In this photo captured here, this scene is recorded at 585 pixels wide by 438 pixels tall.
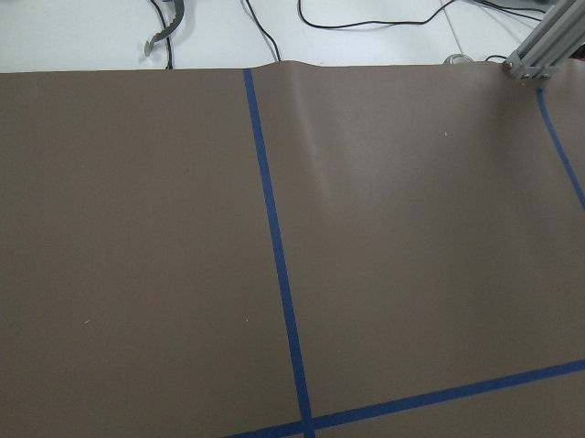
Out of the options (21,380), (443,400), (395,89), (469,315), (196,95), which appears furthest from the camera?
(395,89)

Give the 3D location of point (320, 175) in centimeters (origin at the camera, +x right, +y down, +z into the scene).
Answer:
(3.2, -5.1, 48.2)

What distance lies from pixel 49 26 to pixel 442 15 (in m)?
0.659

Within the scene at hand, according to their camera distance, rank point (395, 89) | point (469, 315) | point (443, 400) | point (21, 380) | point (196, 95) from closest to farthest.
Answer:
1. point (21, 380)
2. point (443, 400)
3. point (469, 315)
4. point (196, 95)
5. point (395, 89)

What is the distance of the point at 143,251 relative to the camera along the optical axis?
41.5 cm

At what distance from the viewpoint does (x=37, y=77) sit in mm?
467

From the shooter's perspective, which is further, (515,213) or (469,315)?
(515,213)

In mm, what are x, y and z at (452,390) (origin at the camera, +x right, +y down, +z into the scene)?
(156, 166, 416)

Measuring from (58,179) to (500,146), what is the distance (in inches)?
20.42

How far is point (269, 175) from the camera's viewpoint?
47.1 centimetres

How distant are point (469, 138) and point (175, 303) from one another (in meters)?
0.407

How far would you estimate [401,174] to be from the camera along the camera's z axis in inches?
19.76

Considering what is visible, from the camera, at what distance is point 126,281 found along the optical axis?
0.401 m

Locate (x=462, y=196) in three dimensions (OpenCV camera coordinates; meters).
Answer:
(0.202, -0.029, 0.505)

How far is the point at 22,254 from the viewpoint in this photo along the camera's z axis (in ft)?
1.292

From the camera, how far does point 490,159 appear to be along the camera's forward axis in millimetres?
533

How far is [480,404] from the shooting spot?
415 mm

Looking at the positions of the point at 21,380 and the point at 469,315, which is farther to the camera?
the point at 469,315

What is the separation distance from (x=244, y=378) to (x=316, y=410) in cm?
7.2

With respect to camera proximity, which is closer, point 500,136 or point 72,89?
point 72,89

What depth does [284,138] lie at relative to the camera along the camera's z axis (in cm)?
49.2

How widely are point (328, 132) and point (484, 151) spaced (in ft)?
0.666

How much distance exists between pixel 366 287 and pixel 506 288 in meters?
0.162
